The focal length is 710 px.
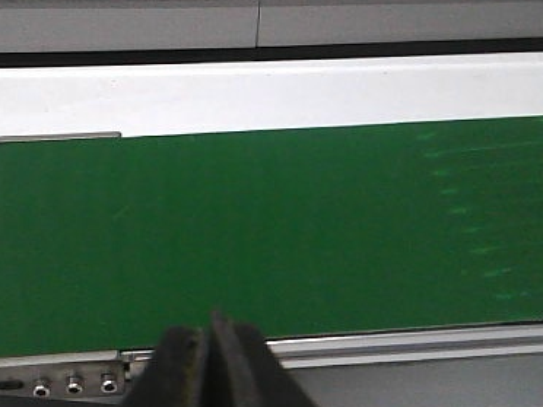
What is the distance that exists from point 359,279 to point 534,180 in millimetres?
126

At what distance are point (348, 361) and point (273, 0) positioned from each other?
0.334m

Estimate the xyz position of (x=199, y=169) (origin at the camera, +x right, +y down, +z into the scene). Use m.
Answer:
(-0.040, -0.019, 0.393)

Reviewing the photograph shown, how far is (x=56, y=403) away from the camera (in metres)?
0.291

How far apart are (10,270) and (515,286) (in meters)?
0.237

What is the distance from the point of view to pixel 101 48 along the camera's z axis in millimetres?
582

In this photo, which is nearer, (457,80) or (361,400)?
(361,400)

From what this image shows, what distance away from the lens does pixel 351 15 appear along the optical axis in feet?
1.934

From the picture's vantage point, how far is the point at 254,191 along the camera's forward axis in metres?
0.382

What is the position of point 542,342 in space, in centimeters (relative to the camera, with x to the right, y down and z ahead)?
(12.2, 6.3, 34.0)

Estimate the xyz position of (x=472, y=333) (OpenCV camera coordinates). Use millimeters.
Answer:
(89, 58, 329)

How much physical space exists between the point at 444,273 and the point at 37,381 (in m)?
0.193

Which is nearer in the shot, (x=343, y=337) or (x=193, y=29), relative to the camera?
(x=343, y=337)

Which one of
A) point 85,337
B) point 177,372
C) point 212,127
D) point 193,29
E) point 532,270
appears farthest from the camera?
point 193,29

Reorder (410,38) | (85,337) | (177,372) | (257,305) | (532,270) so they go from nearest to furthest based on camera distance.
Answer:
1. (177,372)
2. (85,337)
3. (257,305)
4. (532,270)
5. (410,38)

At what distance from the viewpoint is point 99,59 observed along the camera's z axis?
0.586 m

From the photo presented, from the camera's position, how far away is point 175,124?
0.534m

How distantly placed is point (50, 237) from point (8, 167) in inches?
2.42

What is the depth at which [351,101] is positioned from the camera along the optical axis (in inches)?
22.36

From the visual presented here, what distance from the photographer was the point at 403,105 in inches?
22.31

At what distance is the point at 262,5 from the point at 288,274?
0.299m

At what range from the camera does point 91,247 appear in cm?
34.6

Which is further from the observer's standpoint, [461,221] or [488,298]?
[461,221]
